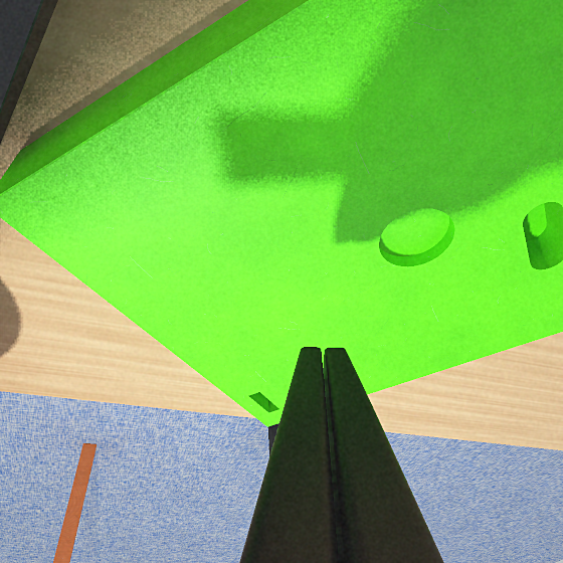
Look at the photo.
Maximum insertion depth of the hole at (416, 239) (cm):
0.6 cm
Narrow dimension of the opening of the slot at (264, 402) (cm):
0.7 cm
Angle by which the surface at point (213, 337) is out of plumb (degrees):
90°
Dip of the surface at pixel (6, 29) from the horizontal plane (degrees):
0°
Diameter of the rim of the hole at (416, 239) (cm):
3.0 cm
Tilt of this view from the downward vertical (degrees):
45°
